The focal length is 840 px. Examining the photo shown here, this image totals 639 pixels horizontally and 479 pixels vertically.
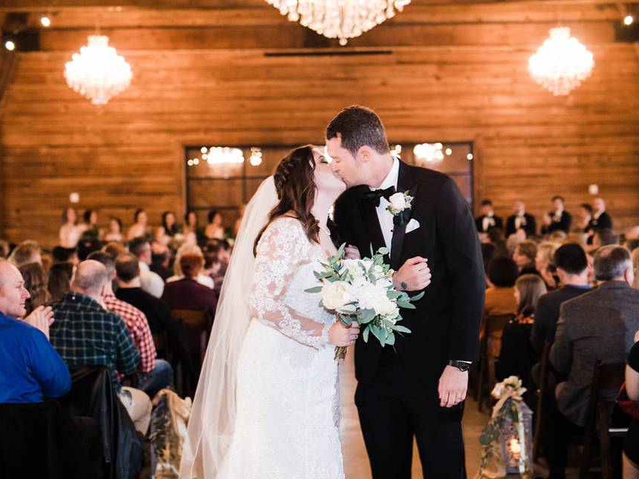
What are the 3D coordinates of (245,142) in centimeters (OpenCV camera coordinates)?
(-142, -186, 1602)

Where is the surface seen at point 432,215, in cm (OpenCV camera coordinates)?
(39, -8, 291)

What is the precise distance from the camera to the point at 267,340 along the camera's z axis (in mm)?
3250

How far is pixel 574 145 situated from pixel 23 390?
14272 millimetres

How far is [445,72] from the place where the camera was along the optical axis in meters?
16.0

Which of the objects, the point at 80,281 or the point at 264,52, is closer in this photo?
the point at 80,281

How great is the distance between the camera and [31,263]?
5393 mm

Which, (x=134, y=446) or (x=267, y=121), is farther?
(x=267, y=121)

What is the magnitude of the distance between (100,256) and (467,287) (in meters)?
3.37

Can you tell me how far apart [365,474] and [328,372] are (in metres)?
1.98

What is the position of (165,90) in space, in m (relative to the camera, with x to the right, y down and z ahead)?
(-2.92, -2.83, 15.97)

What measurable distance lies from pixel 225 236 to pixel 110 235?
1.95 meters

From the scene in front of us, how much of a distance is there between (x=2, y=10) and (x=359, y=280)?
1124 cm

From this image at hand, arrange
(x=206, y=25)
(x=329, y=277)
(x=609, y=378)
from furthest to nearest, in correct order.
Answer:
(x=206, y=25), (x=609, y=378), (x=329, y=277)

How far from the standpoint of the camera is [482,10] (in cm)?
1526

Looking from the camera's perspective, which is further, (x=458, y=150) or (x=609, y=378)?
(x=458, y=150)

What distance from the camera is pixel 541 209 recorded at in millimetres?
16184

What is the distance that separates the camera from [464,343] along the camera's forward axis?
9.24 feet

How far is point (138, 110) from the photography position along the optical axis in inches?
629

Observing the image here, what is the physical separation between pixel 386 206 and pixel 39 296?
10.2 ft

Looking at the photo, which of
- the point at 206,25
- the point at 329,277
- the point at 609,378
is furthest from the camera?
the point at 206,25

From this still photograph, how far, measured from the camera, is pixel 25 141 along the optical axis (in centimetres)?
1612

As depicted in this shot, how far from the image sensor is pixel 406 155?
53.0 ft
